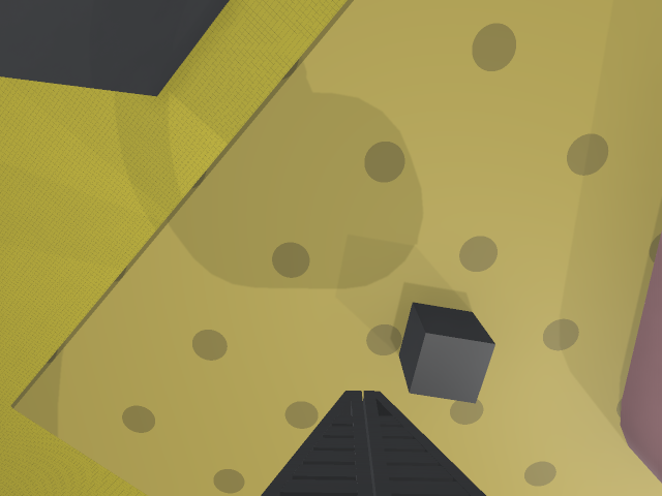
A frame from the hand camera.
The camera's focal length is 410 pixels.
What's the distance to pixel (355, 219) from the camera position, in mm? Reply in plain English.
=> Pixel (355, 219) has a depth from the camera of 166 millimeters.
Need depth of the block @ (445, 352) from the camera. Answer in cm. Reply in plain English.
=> From the viewpoint of this photo, the block @ (445, 352) is 15.4 centimeters away.
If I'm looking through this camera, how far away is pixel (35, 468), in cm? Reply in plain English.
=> Pixel (35, 468) lies at roughly 112.0 centimeters from the camera.
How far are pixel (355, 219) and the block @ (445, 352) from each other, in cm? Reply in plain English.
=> The distance separating pixel (355, 219) and the block @ (445, 352) is roughly 6.2 centimeters.
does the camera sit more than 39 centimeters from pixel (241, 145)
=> No.
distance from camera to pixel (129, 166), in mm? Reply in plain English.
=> The z-distance from the camera to pixel (129, 166) is 874 millimeters.
